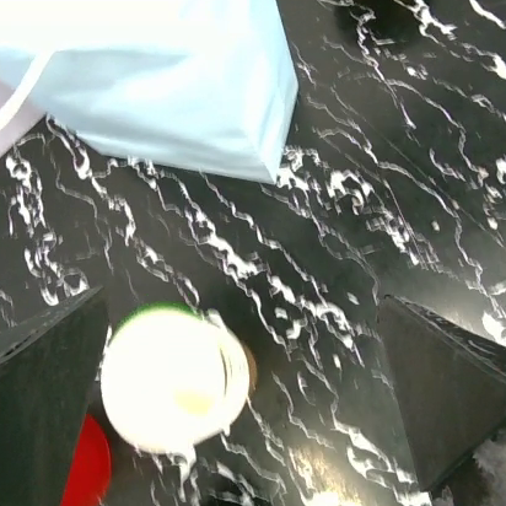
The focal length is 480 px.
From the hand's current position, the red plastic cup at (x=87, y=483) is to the left.
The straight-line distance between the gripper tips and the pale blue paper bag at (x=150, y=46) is 7.0 in.
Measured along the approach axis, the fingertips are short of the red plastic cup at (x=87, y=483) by 1.2 in.
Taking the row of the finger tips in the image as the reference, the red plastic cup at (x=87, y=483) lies below it.
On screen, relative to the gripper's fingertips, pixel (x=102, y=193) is higher.
